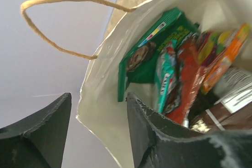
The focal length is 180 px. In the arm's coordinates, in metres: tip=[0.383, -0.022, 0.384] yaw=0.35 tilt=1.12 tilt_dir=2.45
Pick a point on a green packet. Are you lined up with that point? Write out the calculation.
Green packet: pixel (151, 51)
Going straight down, the gripper lands at: (182, 87)
Gap right in the image: about -0.093 m
Gap up in the image: about 0.072 m
Image right, in the arm's axes = (cos(yaw), sin(yaw)) = (cos(0.35), sin(0.35)) = (0.939, 0.343)
Image up, in the arm's axes = (-sin(yaw), cos(yaw)) = (-0.343, 0.939)
Move = gap right * image right + gap up * image up = -0.093 * (0.939, 0.343) + 0.072 * (-0.343, 0.939) = (-0.112, 0.036) m
Goal = tip + move = (0.383, -0.022) + (-0.112, 0.036) = (0.271, 0.014) m
Distance to move = sqrt((-0.112)^2 + 0.036^2) = 0.118 m
Lined up (within 0.02 m)? 0.118 >= 0.02, so no
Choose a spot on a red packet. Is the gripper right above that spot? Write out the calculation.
Red packet: pixel (188, 79)
Going straight down, the gripper lands at: (182, 87)
Gap right in the image: about 0.012 m
Gap up in the image: about 0.014 m
Image right, in the arm's axes = (cos(yaw), sin(yaw)) = (cos(0.35), sin(0.35)) = (0.939, 0.343)
Image up, in the arm's axes = (-sin(yaw), cos(yaw)) = (-0.343, 0.939)
Move = gap right * image right + gap up * image up = 0.012 * (0.939, 0.343) + 0.014 * (-0.343, 0.939) = (0.006, 0.017) m
Goal = tip + move = (0.383, -0.022) + (0.006, 0.017) = (0.389, -0.005) m
Distance to move = sqrt(0.006^2 + 0.017^2) = 0.018 m
Lined up (within 0.02 m)? 0.018 < 0.02, so yes
